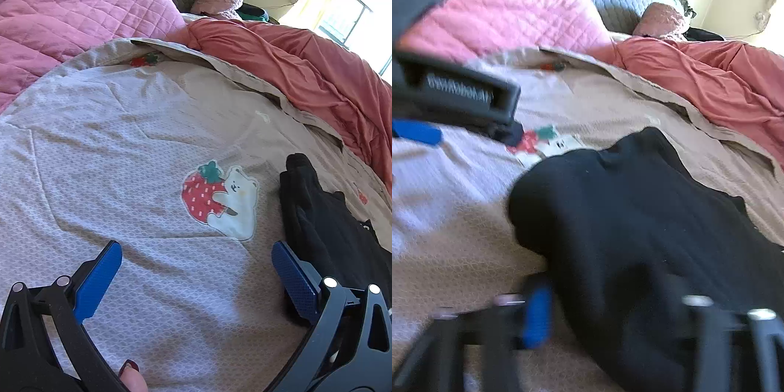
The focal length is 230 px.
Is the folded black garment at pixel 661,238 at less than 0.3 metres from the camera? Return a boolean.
true

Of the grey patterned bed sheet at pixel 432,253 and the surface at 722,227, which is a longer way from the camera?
From the camera's viewpoint, the farther of the grey patterned bed sheet at pixel 432,253 and the surface at 722,227 is the surface at 722,227.

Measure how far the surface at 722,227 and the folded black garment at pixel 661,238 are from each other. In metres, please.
The 3D distance between the surface at 722,227 and the folded black garment at pixel 661,238 comes to 0.075 metres.

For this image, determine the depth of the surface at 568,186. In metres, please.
From the viewpoint of this photo, the surface at 568,186 is 0.131 metres away.

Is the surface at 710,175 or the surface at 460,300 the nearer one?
Depth-wise, of the surface at 710,175 and the surface at 460,300, the nearer is the surface at 460,300.

